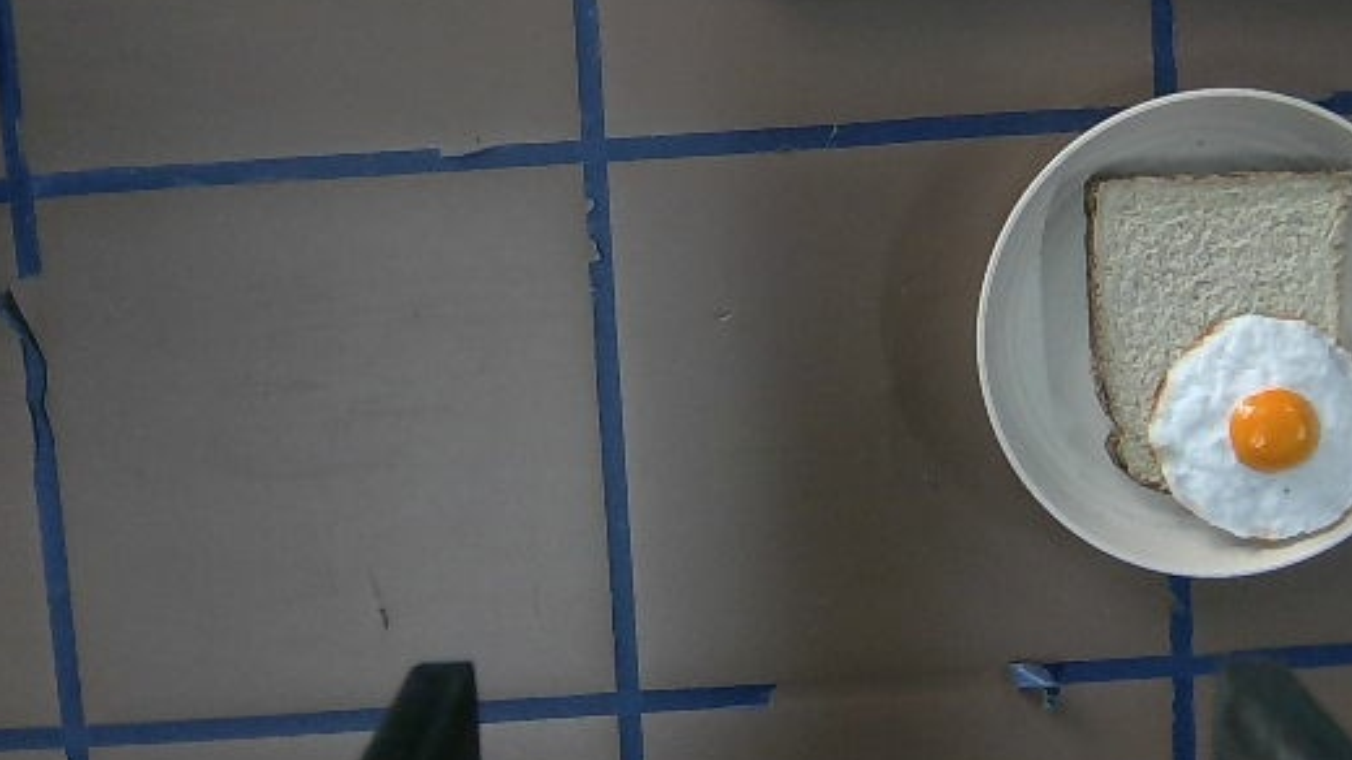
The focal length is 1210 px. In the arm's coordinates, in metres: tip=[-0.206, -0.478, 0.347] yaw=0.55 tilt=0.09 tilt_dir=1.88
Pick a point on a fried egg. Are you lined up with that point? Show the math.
Fried egg: at (1264, 422)
Where the gripper would land: (761, 372)
Error right in the image ≈ 0.201 m
Error up in the image ≈ -0.021 m
Image right, in the arm's axes = (cos(yaw), sin(yaw)) = (cos(0.55), sin(0.55)) = (0.853, 0.523)
Image up, in the arm's axes = (-sin(yaw), cos(yaw)) = (-0.523, 0.853)
Move = error right × image right + error up × image up = 0.201 × (0.853, 0.523) + (-0.021) × (-0.523, 0.853) = (0.182, 0.087) m
Goal = tip + move = (-0.206, -0.478) + (0.182, 0.087) = (-0.024, -0.391) m
Length of the move = √(0.182² + 0.087²) = 0.202 m
Lined up (within 0.02 m)? 0.202 ≥ 0.02, so no
